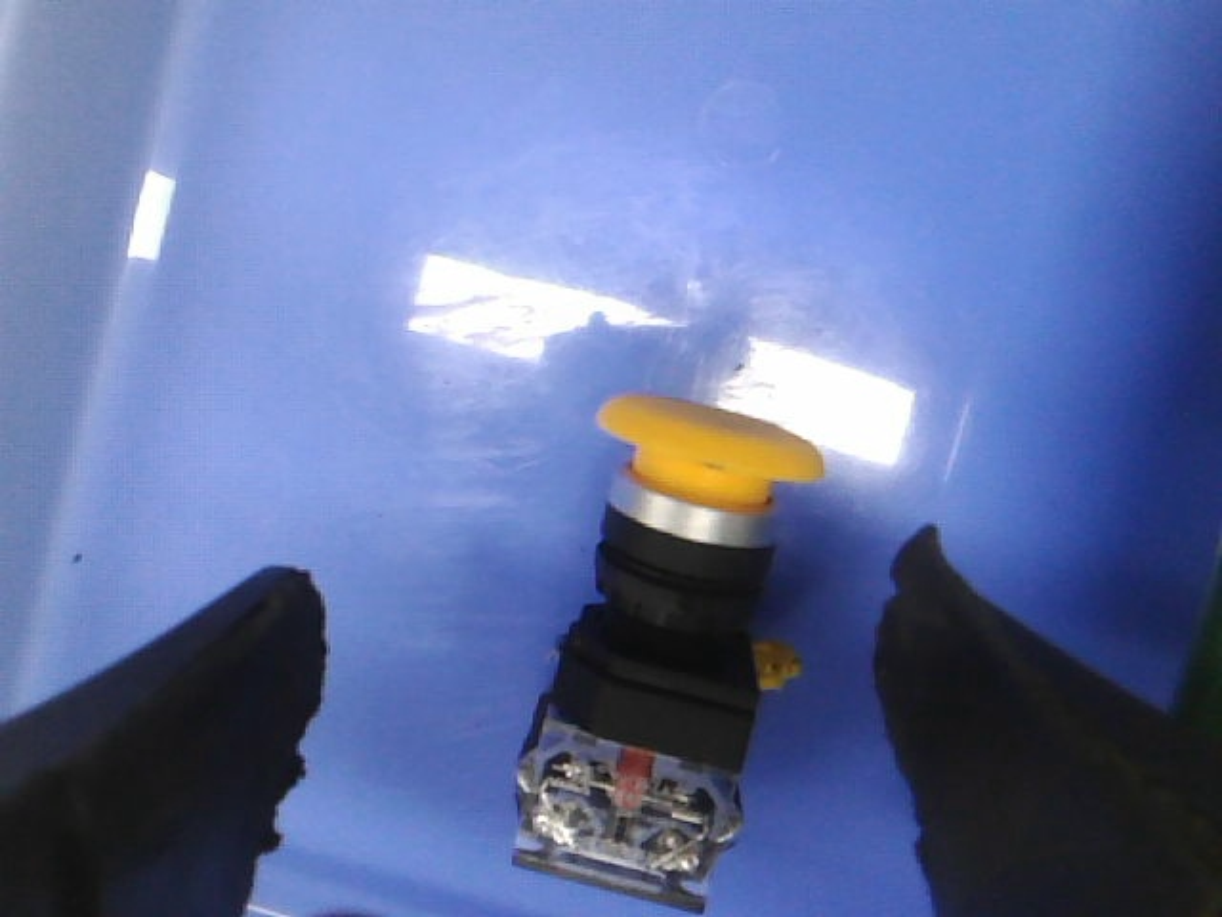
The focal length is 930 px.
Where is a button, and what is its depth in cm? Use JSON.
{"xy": [657, 667], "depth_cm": 14.7}
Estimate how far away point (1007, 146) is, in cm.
17.3
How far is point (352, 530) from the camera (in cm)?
18.2
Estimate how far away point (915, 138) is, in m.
0.17
